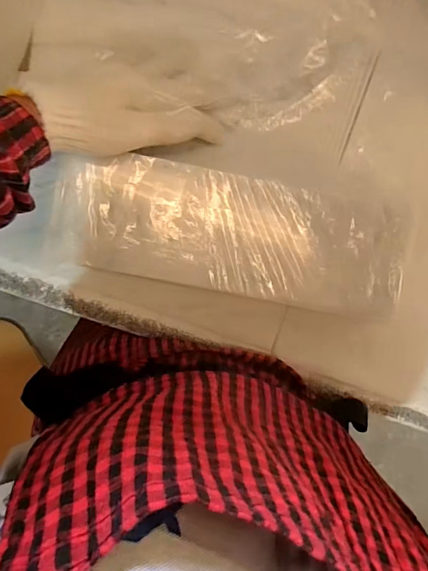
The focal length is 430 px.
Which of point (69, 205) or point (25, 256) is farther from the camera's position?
point (25, 256)

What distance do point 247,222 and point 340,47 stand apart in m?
0.191

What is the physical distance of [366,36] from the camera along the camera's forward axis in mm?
394

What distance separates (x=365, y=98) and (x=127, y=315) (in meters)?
0.303

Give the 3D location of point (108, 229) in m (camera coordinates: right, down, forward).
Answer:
(-0.088, -0.047, 0.357)

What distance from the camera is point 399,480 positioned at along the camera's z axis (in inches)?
49.37

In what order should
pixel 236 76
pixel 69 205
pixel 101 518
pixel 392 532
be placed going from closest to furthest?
1. pixel 101 518
2. pixel 392 532
3. pixel 69 205
4. pixel 236 76

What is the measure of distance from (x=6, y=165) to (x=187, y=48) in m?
0.213

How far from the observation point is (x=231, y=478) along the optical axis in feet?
0.576

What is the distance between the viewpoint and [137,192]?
1.168 ft

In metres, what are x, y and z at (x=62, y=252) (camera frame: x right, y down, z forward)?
(-0.126, -0.027, 0.356)

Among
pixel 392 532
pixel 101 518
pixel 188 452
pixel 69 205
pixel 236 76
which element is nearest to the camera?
pixel 101 518

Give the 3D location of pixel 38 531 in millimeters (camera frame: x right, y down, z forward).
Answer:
(-64, 90, 156)

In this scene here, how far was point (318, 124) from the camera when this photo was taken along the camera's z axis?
39.9 cm

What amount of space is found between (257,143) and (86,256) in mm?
188

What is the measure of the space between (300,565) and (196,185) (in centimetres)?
27.3

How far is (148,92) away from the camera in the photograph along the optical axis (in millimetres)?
325

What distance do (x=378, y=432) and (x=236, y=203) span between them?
117.1 centimetres

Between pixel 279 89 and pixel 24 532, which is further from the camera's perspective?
pixel 279 89

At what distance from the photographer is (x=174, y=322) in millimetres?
410

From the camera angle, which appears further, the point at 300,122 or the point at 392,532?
the point at 300,122

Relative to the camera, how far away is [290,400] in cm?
31.5

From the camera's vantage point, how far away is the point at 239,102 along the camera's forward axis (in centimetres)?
39.4
